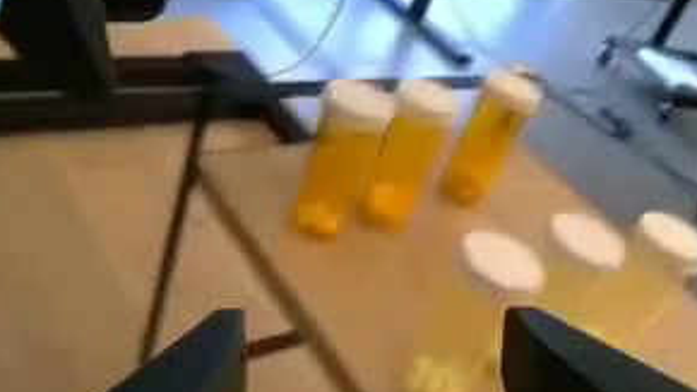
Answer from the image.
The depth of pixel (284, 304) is 28.7 centimeters.
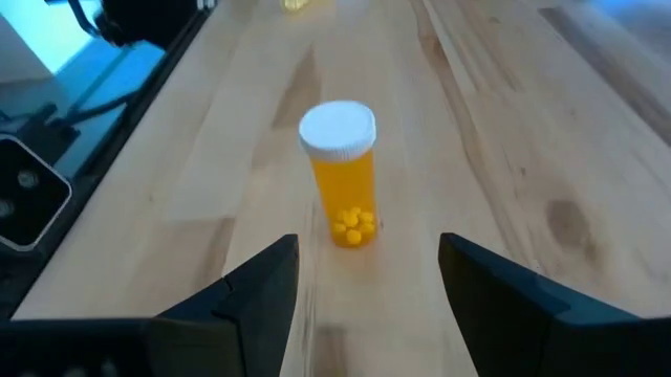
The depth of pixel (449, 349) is 12.1 centimeters.
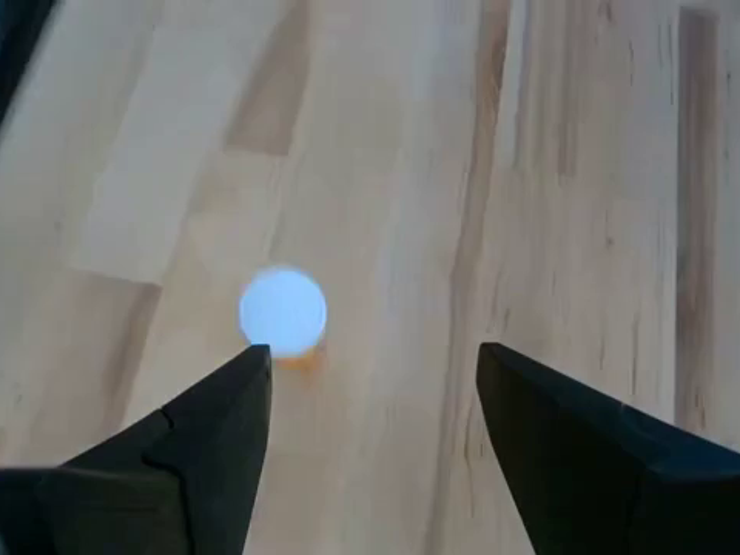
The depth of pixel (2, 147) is 21.8 centimeters.
